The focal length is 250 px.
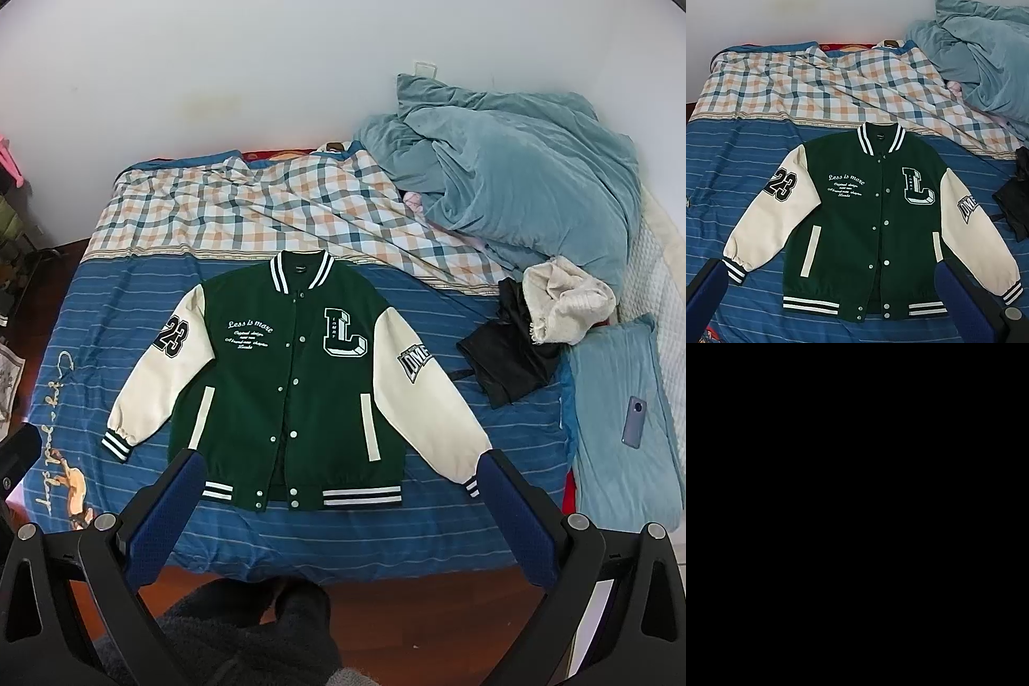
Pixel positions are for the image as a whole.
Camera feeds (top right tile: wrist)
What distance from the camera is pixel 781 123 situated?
0.925 metres

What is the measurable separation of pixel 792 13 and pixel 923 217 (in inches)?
44.12

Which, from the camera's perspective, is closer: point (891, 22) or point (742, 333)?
point (742, 333)

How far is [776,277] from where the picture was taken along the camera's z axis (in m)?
0.635

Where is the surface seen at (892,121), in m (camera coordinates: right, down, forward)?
(0.139, -0.192, 0.945)

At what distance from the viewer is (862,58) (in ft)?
3.543

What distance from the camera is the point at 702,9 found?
930 mm

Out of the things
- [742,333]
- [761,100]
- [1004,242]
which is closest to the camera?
[742,333]

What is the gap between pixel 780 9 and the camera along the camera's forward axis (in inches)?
40.27

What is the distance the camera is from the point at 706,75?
4.251ft

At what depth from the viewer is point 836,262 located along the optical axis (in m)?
0.664

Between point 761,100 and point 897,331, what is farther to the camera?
point 761,100

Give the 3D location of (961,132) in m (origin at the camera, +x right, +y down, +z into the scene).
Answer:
(0.405, -0.155, 0.906)

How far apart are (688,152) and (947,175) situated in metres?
0.974

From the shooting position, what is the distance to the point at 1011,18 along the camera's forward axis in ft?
2.784

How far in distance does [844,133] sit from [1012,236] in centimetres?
71.2

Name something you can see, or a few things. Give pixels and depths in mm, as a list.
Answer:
- bed (696, 236): 671 mm
- jacket (865, 219): 739 mm

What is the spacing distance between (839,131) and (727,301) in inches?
27.25
